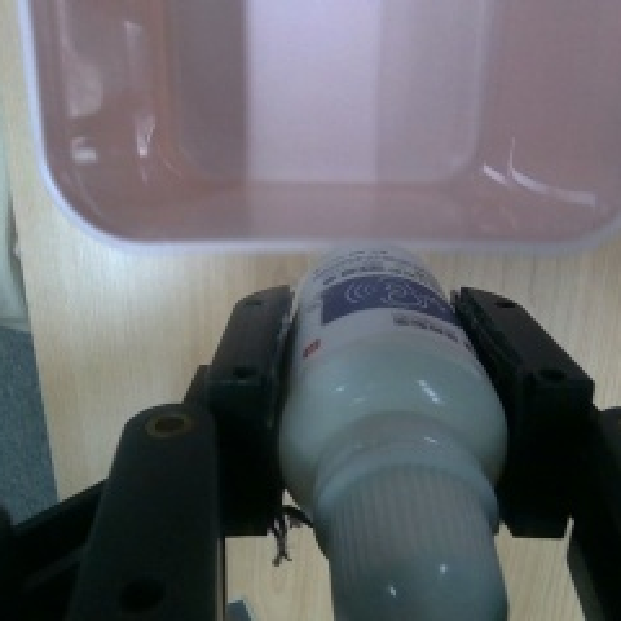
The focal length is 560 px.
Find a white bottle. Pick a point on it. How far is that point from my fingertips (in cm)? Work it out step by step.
Where the fingertips would meet: pixel (361, 353), depth ≈ 11.2 cm
White bottle: pixel (392, 423), depth ≈ 7.0 cm
Ahead = object depth − fingertip depth = 7.0 − 11.2 = -4.2 cm
Right of the fingertips ≈ 0.0 cm
Down from the fingertips ≈ 0.6 cm
Total distance = √(ahead² + right² + down²) = √((-4.2)² + 0.0² + 0.6²) = 4.2 cm
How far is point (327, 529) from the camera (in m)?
0.066
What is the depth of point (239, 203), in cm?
26.6
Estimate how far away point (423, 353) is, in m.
0.075
